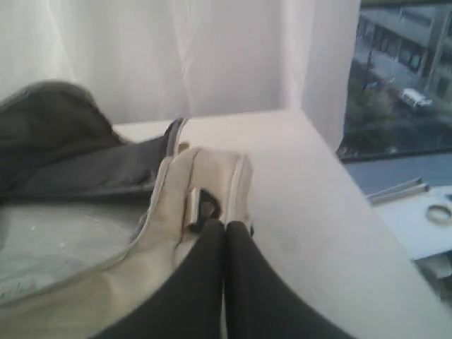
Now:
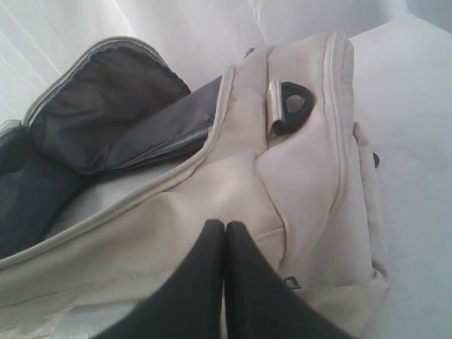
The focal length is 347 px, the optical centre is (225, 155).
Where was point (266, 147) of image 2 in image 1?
[181, 237]
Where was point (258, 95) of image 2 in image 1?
[181, 193]
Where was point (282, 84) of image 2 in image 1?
[201, 191]
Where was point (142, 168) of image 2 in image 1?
[55, 202]
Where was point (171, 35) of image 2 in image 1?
[102, 60]
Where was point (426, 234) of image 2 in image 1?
hidden
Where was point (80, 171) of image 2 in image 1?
out of view
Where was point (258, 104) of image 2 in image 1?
[180, 201]
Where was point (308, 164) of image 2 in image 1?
hidden
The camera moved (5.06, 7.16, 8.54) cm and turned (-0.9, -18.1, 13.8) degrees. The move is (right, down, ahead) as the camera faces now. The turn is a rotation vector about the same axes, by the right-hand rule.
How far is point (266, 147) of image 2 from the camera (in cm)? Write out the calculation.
Match in image 1: (181, 237)
Lens distortion: small
Corrected for the turn = (181, 237) rotated by (0.9, 18.1, -13.8) degrees = (311, 228)
Shift in y = 228 - 147 = 81 px
Pixels from centre = 228 - 155 = 73 px
Depth = (focal length * move down - pixels from centre * move ahead) / shift = (347 * 7.16 - 73 * 8.54) / 81 = (2484.52 - 623.42) / 81 = 1861.1 / 81 = 23.0 cm
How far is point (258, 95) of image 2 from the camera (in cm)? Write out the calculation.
Match in image 1: (181, 193)
Lens distortion: small
Corrected for the turn = (181, 193) rotated by (0.9, 18.1, -13.8) degrees = (300, 184)
Shift in y = 184 - 95 = 89 px
Pixels from centre = 184 - 155 = 29 px
Depth = (focal length * move down - pixels from centre * move ahead) / shift = (347 * 7.16 - 29 * 8.54) / 89 = (2484.52 - 247.66) / 89 = 2236.86 / 89 = 25.1 cm
